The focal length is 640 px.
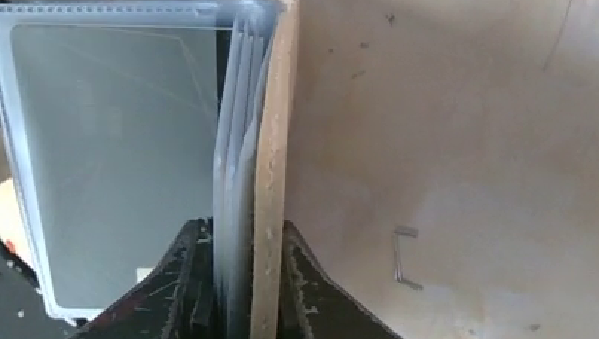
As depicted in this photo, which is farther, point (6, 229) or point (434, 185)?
point (6, 229)

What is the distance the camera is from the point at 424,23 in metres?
0.14

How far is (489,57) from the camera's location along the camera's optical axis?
0.422 feet

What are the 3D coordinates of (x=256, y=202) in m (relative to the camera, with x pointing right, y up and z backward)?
(-0.007, -0.005, -0.103)

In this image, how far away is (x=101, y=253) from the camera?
0.540 feet

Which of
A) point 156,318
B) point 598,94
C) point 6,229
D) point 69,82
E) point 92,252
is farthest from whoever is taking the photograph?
point 6,229

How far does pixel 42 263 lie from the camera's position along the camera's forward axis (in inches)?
6.54

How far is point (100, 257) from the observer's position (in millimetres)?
165

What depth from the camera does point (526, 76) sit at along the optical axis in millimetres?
126

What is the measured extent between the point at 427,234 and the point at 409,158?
0.71 inches

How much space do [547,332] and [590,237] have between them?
2.4 cm

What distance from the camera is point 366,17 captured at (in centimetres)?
14.2

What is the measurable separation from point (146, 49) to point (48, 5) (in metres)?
0.02

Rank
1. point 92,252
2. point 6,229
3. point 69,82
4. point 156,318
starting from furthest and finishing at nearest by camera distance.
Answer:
1. point 6,229
2. point 92,252
3. point 69,82
4. point 156,318

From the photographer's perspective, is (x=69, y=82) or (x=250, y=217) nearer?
(x=250, y=217)

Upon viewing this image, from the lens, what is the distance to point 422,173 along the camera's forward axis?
145mm

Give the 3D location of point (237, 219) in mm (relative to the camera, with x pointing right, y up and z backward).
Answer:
(-10, -8, -104)

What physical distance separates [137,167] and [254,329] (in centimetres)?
6.7

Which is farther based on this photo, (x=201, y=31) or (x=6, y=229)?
(x=6, y=229)

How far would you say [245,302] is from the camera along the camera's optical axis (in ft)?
0.34

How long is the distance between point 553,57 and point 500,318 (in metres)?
0.06

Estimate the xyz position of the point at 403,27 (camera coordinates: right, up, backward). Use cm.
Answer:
(2.2, 3.0, -13.8)

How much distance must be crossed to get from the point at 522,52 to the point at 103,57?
88mm
